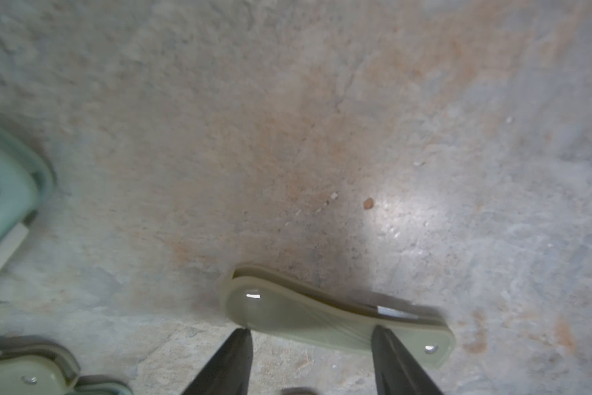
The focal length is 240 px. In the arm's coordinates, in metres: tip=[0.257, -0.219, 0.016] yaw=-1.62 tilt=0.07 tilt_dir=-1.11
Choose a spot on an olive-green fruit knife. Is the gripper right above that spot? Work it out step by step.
Olive-green fruit knife: at (313, 313)
Spot straight below the gripper: (314, 336)
Gap right in the image ≈ 0.000 m
Gap up in the image ≈ 0.012 m
Image right, in the arm's axes = (cos(yaw), sin(yaw)) = (cos(-1.62), sin(-1.62)) = (-0.049, -0.999)
Image up, in the arm's axes = (-sin(yaw), cos(yaw)) = (0.999, -0.049)
Move = gap right × image right + gap up × image up = 0.000 × (-0.049, -0.999) + 0.012 × (0.999, -0.049) = (0.012, -0.001) m
Goal = tip + move = (0.257, -0.219) + (0.012, -0.001) = (0.269, -0.220) m
Length of the move = √(0.012² + (-0.001)²) = 0.012 m
Lined up (within 0.02 m)? 0.012 < 0.02, so yes
